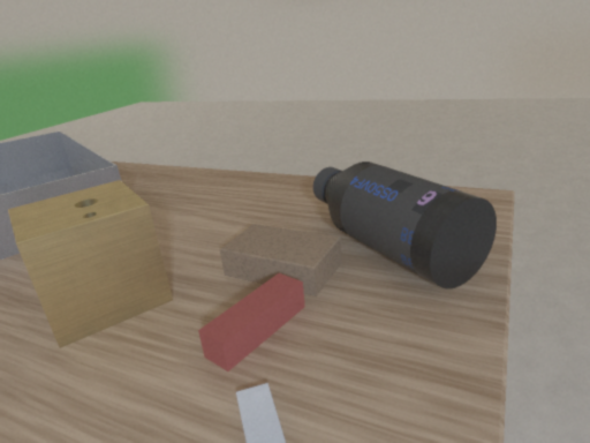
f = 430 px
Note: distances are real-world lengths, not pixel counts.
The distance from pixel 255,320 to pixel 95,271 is 3.8 inches.
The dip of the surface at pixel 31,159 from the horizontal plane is 90°.
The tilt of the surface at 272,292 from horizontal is 0°.
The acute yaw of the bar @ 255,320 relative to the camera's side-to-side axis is 51°.
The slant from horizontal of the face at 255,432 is 0°.
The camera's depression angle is 25°.
